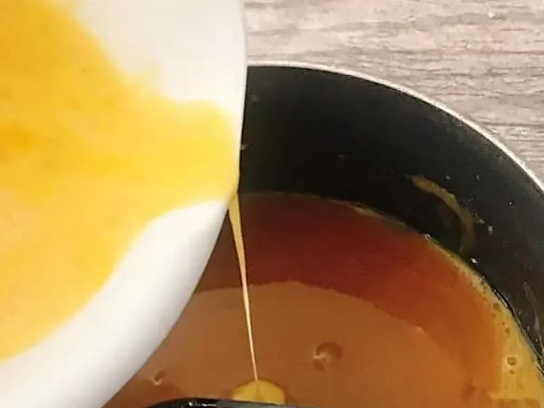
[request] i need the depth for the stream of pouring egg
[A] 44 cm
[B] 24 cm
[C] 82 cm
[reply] A
